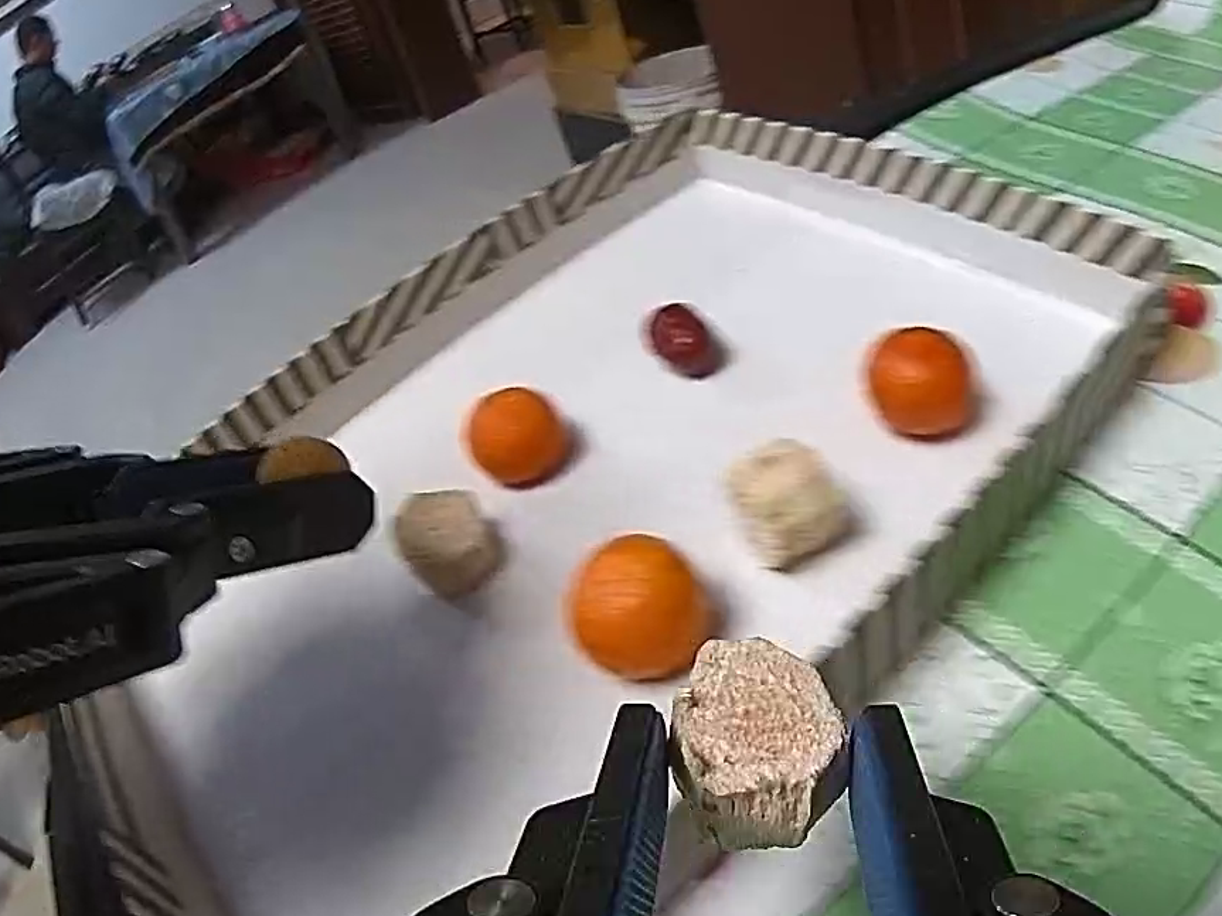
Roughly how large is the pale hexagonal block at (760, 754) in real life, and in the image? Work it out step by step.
Physical size ~ 3.0 cm
Edges: (752, 637), (768, 849)
Apparent size = sqrt((768 - 752)**2 + (849 - 637)**2) = 213 px
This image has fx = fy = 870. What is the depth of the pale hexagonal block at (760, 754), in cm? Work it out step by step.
Depth = focal length * physical size / apparent size = 870 * 3.0 / 213 = 12.3 cm
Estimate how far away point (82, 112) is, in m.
2.626
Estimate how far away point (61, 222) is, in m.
2.683
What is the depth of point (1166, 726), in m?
0.177
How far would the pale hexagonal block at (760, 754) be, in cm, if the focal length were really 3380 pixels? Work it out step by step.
Depth = focal length * physical size / apparent size = 3380 * 3.0 / 213 = 47.6 cm
